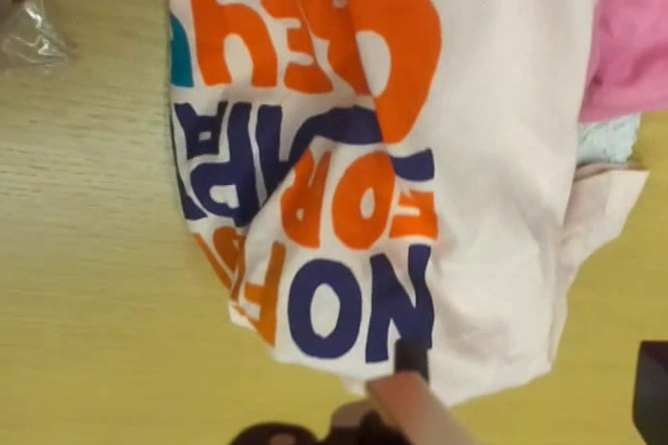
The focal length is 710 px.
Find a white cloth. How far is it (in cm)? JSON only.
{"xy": [396, 216], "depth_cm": 25.1}
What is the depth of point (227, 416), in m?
0.408
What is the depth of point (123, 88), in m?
0.277
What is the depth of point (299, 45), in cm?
25.6
